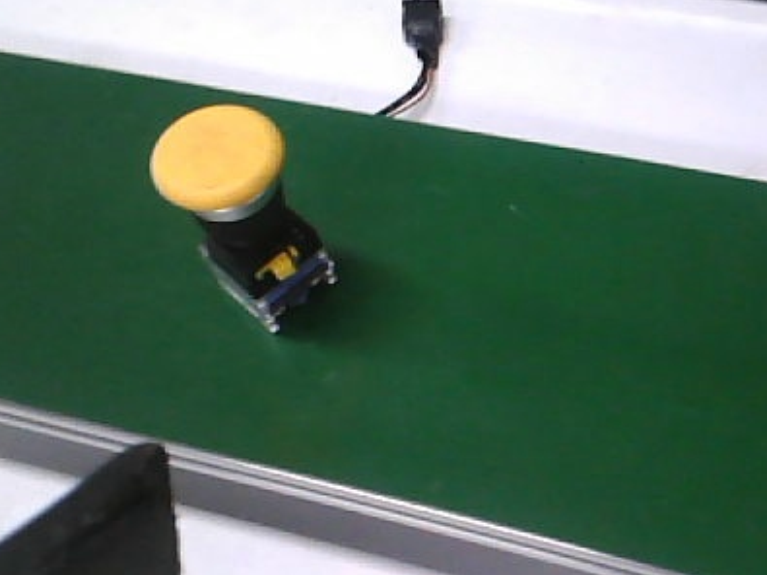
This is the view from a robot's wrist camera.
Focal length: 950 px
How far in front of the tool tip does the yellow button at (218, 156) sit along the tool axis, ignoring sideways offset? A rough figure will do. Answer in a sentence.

Along the tool axis, the yellow button at (218, 156) sits beyond the tool tip by 15 cm.

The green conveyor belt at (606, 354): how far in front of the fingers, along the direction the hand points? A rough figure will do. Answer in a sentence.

The fingertips would draw level with the green conveyor belt at (606, 354) after a forward move of 18 cm.

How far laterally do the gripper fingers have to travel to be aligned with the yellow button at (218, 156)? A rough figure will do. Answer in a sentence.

The horizontal offset in the image from the tool tip to the yellow button at (218, 156) is 8 cm left.

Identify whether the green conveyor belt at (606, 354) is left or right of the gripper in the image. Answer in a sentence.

Aligning the TCP with the green conveyor belt at (606, 354) requires a shift to the right.

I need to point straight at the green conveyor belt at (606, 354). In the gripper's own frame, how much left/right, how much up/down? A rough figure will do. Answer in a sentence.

The sideways and vertical offset from the gripper's axis to the green conveyor belt at (606, 354) is 3 cm right and 7 cm down.

